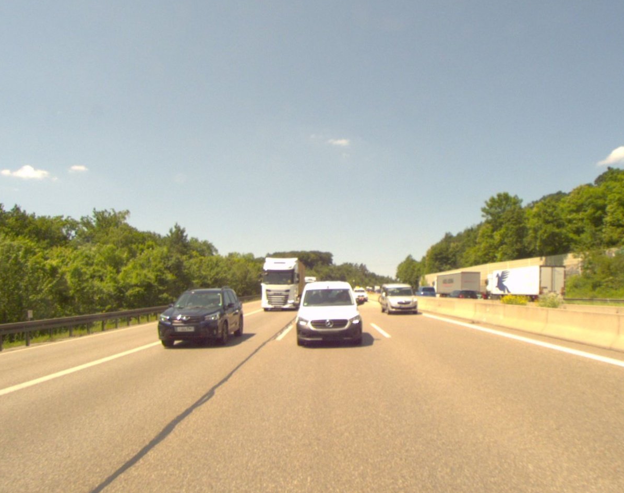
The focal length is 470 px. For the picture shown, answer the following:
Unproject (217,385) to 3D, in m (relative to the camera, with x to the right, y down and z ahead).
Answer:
(-1.69, 2.50, 8.34)

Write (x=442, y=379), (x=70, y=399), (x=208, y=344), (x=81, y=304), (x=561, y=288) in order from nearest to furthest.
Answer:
1. (x=70, y=399)
2. (x=442, y=379)
3. (x=208, y=344)
4. (x=81, y=304)
5. (x=561, y=288)

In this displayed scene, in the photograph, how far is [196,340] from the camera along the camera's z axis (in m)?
12.9

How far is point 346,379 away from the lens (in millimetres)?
8566

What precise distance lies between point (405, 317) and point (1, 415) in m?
20.9

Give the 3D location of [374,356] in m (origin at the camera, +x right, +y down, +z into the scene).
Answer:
(1.52, 2.69, 11.24)

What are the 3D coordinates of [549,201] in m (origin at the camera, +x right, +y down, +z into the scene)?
(35.25, -6.46, 70.38)

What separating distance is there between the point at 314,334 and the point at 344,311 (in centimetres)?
188

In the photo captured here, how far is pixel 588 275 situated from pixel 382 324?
162 feet

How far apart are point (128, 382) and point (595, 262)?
60496mm

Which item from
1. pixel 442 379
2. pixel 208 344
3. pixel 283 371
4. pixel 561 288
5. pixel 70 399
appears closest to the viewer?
pixel 70 399

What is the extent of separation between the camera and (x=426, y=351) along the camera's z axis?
1188 centimetres

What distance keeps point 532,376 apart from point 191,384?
20.2 feet

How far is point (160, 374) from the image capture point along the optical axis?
957cm

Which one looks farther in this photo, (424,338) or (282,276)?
(282,276)

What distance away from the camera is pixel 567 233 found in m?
67.3

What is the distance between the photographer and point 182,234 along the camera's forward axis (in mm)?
63818

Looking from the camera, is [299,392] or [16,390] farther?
[16,390]

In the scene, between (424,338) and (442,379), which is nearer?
(442,379)

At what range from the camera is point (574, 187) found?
73.9 metres

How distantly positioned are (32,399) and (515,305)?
56.7 ft

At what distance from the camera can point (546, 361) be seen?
390 inches

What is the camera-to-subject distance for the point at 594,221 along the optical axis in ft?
226
